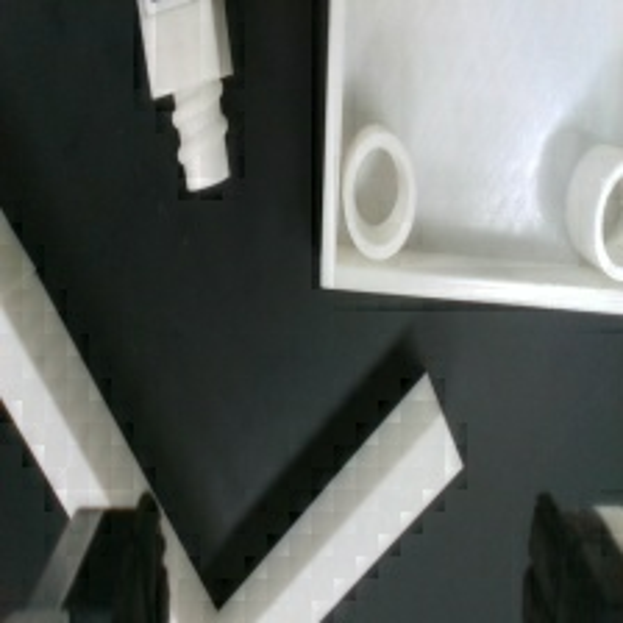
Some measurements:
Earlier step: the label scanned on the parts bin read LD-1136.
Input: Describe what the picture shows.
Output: A gripper's dark fingers are at the bottom edge of a view of a dark surface with a white angled piece, a white part with a ridged end, and a shallow white container holding round parts.
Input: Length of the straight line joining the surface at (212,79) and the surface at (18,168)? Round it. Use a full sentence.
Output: From the surface at (212,79) to the surface at (18,168) it is 11 cm.
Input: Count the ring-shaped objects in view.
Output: There are two ring-shaped objects.
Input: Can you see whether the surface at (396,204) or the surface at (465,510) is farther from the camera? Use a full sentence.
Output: Comparing how far the surface at (396,204) and the surface at (465,510) are from the camera, the farther is the surface at (465,510).
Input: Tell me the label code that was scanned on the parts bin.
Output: LD-1136
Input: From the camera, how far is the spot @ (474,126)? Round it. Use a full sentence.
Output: The z-distance from the camera to the spot @ (474,126) is 22 cm.
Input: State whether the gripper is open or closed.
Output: It is open.
